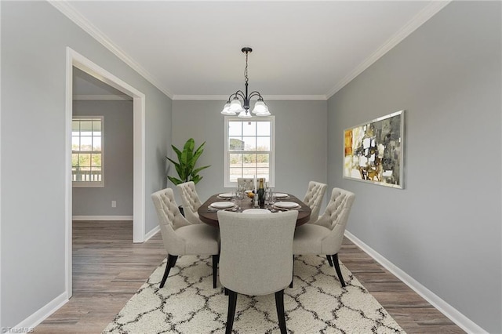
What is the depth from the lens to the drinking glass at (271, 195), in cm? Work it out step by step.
Edge pixels: (272, 187), (270, 205)
Physical size across the view ≈ 21.4 cm
Size in the image = sqrt((272 - 270)^2 + (205 - 187)^2) = 18 px
Focal length ≈ 260 px
Depth = focal length * physical size / size in the image = 260 * 21.4 / 18 = 309.1 cm
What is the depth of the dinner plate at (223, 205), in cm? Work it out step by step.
Edge pixels: (209, 205), (234, 204)
Physical size across the view ≈ 25.5 cm
Size in the image = sqrt((234 - 209)^2 + (205 - 204)^2) = 25 px
Depth = focal length * physical size / size in the image = 260 * 25.5 / 25 = 265.2 cm
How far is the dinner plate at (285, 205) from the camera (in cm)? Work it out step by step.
Edge pixels: (272, 205), (300, 206)
Physical size across the view ≈ 29.8 cm
Size in the image = sqrt((300 - 272)^2 + (206 - 205)^2) = 28 px
Depth = focal length * physical size / size in the image = 260 * 29.8 / 28 = 276.7 cm
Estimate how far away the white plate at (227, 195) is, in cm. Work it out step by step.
Edge pixels: (218, 196), (234, 195)
Physical size across the view ≈ 21.8 cm
Size in the image = sqrt((234 - 218)^2 + (196 - 195)^2) = 16 px
Depth = focal length * physical size / size in the image = 260 * 21.8 / 16 = 354.2 cm
